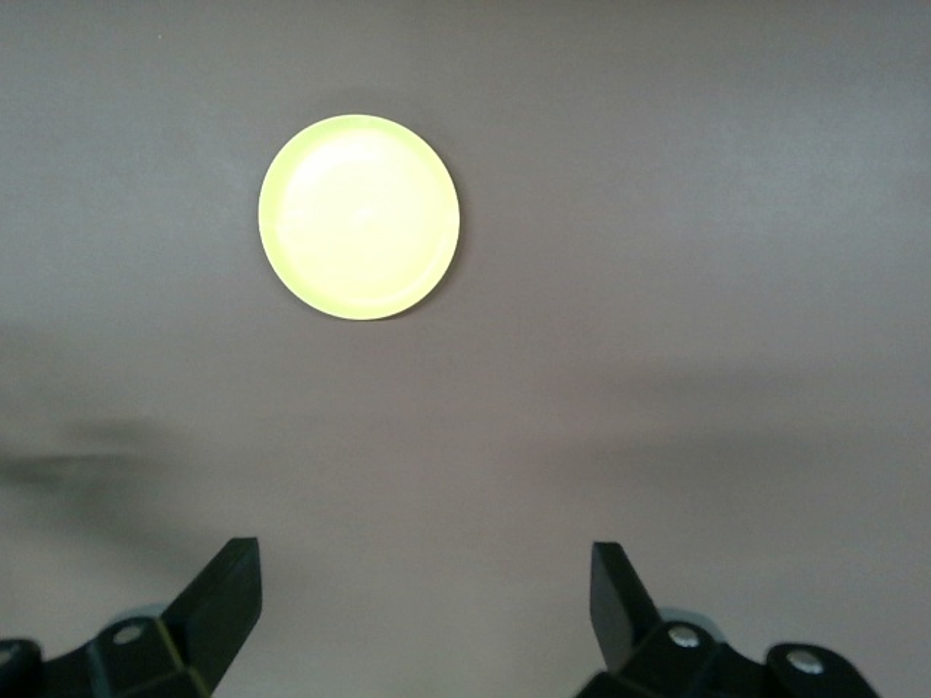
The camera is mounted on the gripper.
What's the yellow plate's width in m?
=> roughly 0.183 m
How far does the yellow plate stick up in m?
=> roughly 0.016 m
